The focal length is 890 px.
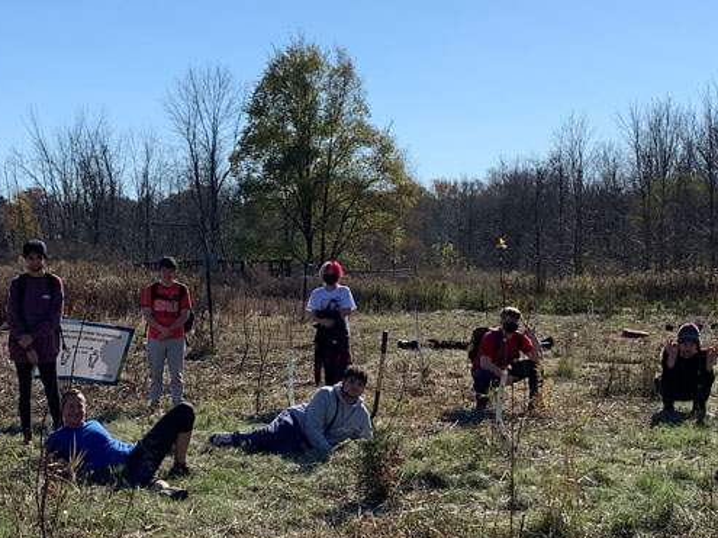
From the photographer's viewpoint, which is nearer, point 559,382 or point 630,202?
point 559,382

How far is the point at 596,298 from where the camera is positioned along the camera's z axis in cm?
2424

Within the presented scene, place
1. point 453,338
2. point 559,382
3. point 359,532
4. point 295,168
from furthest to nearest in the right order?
1. point 295,168
2. point 453,338
3. point 559,382
4. point 359,532

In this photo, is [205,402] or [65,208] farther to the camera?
[65,208]

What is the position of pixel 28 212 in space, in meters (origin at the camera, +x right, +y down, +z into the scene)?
(-18.73, -3.22, 49.62)

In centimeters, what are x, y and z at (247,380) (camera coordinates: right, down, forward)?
(-138, 138, 1091)

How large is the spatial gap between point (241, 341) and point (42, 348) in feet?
24.4

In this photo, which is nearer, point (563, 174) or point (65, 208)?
point (563, 174)

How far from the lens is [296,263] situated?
1567 inches

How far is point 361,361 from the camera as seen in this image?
1297 centimetres

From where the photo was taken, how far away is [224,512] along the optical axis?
5.38 metres

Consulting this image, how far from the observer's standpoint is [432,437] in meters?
7.49

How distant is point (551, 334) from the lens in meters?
16.9

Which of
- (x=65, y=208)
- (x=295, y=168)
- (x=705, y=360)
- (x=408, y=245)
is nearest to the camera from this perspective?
(x=705, y=360)

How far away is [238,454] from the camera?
6.94m

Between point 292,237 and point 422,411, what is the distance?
3004 cm

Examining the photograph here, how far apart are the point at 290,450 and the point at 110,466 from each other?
5.30 feet

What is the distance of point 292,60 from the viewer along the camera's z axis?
35.5m

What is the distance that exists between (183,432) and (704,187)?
43340 millimetres

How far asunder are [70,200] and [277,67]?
17526 mm

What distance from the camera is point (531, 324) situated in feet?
60.8

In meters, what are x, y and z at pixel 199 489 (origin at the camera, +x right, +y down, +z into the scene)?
(-1.07, 1.49, 5.88)

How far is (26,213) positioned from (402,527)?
4898 cm
